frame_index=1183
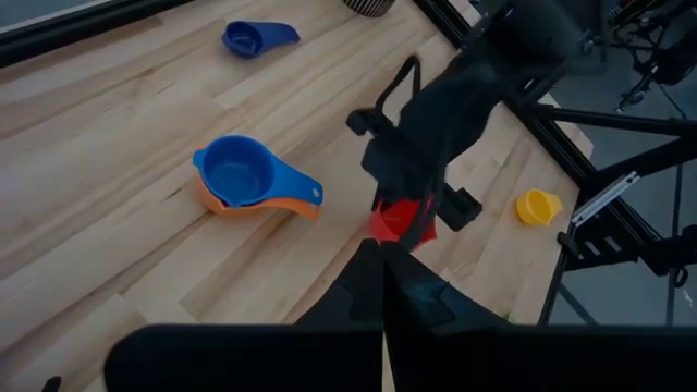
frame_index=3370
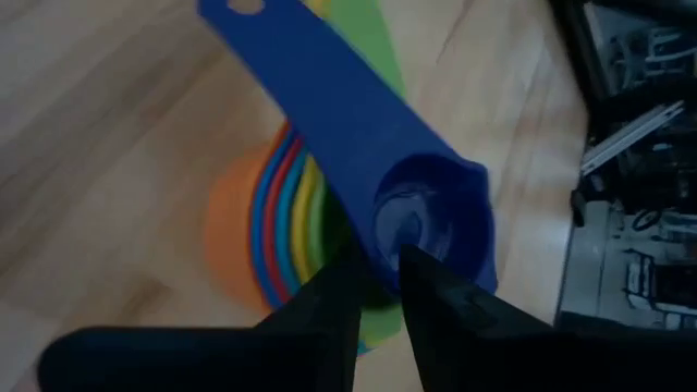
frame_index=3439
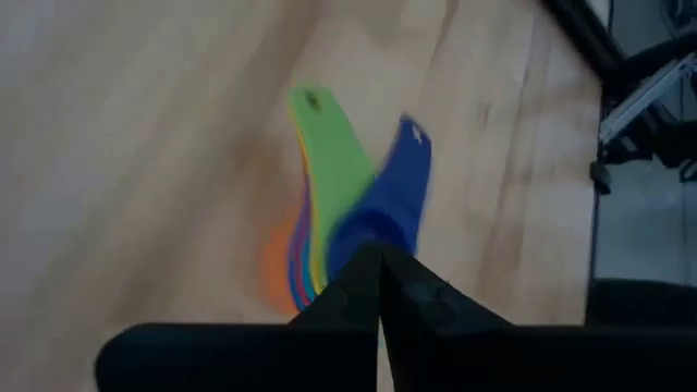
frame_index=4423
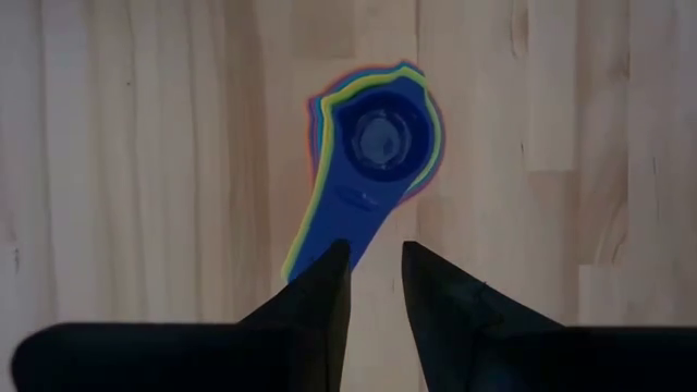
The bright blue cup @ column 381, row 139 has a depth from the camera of 19.8 centimeters.
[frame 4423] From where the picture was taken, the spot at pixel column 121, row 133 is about 23.6 centimeters away.
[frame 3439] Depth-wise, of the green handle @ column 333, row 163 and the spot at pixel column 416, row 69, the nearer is the green handle @ column 333, row 163.
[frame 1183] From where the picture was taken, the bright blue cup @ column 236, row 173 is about 39.2 centimeters away.
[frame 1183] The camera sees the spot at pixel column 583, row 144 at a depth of 84.7 centimeters.
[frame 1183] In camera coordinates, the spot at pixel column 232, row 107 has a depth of 46.0 centimeters.
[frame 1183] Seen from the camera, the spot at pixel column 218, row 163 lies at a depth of 37.8 centimeters.
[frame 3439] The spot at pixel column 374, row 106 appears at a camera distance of 28.8 centimeters.
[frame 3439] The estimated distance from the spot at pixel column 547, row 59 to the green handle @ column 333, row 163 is 43.3 centimeters.
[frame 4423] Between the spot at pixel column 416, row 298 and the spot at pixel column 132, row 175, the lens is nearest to the spot at pixel column 416, row 298.
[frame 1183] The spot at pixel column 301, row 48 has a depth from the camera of 54.9 centimeters.
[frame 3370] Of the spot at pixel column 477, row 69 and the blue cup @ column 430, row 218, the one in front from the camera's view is the blue cup @ column 430, row 218.
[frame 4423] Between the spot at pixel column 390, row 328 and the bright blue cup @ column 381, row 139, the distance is 15.0 centimeters.
